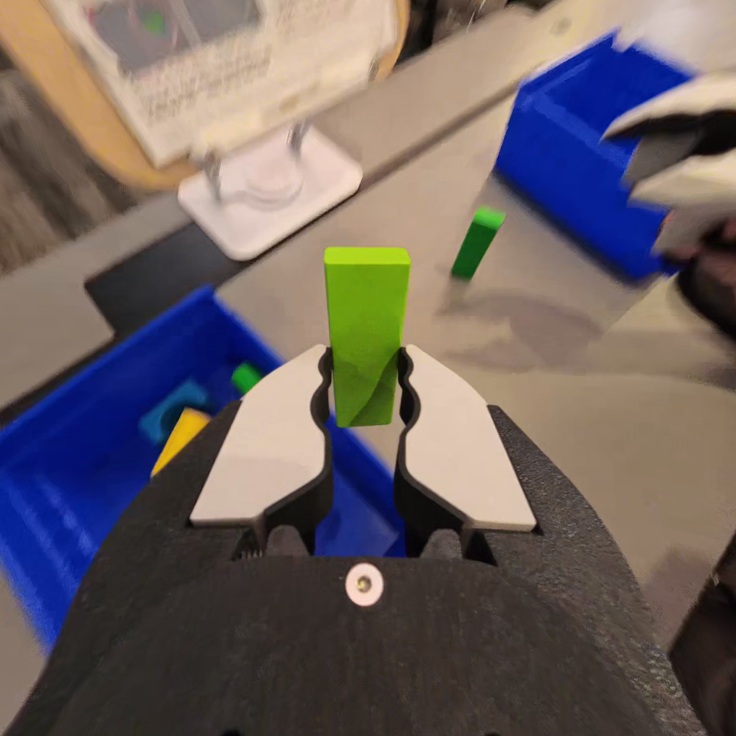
Of the surface at (x=592, y=30) and the surface at (x=50, y=473), nearest the camera position is the surface at (x=50, y=473).
Comparing how far the surface at (x=358, y=403) and the surface at (x=386, y=239) are from the camera, the nearer is the surface at (x=358, y=403).
The estimated depth of the surface at (x=447, y=358) from the camera is 36.6 cm.
The camera depth at the surface at (x=354, y=270) is 10.5 cm.
